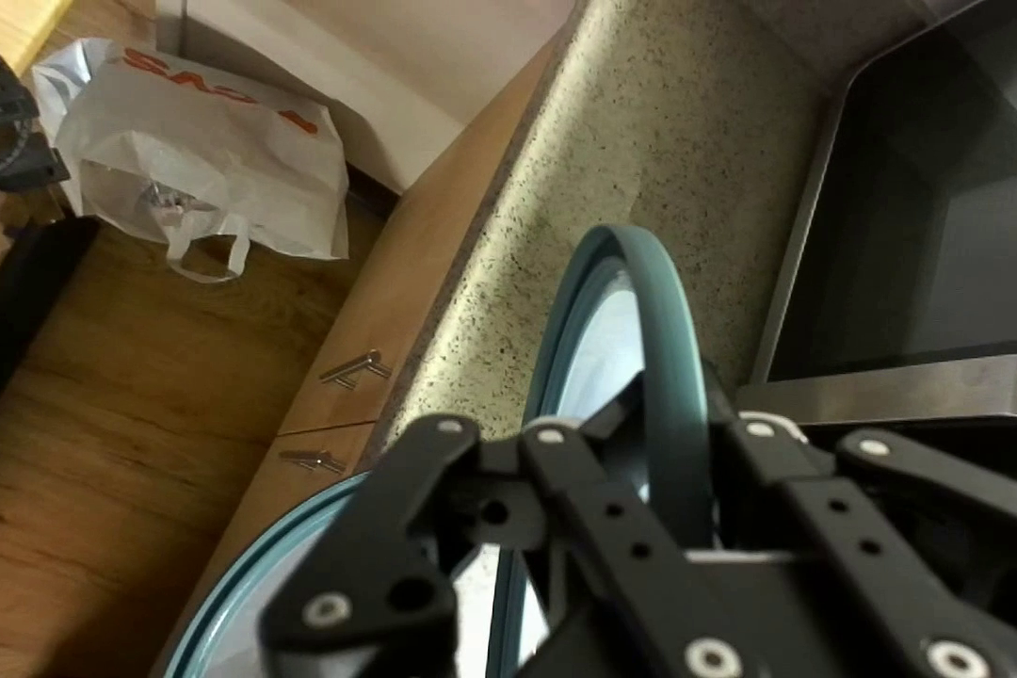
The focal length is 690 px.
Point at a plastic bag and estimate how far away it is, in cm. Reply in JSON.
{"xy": [204, 153], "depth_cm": 89.3}
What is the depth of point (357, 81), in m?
0.939
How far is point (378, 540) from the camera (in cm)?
9.8
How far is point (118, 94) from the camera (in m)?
0.862
